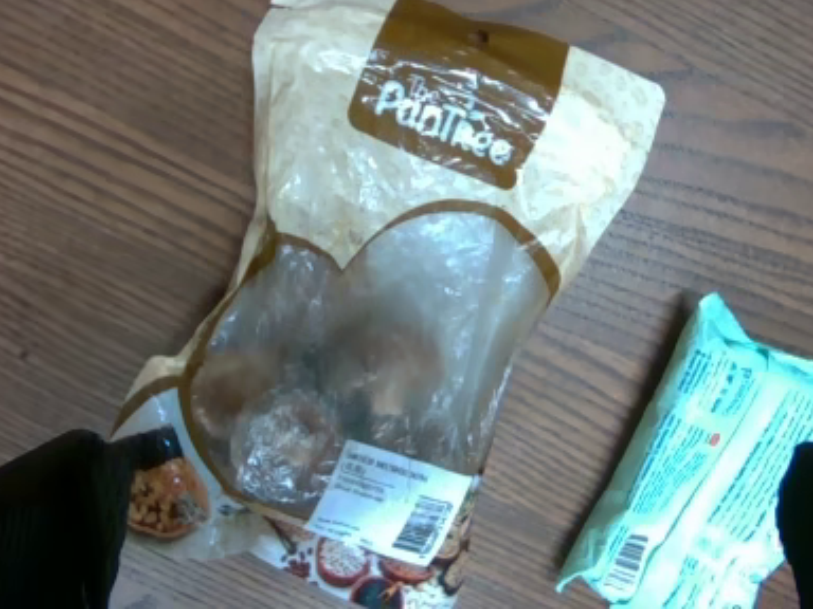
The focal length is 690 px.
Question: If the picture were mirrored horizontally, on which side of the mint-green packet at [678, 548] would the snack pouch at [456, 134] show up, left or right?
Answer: right

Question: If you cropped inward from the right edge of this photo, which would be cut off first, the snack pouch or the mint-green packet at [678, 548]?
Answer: the mint-green packet

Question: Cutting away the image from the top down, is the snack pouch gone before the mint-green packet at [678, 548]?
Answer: yes

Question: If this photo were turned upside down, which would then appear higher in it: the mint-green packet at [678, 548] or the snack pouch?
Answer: the mint-green packet

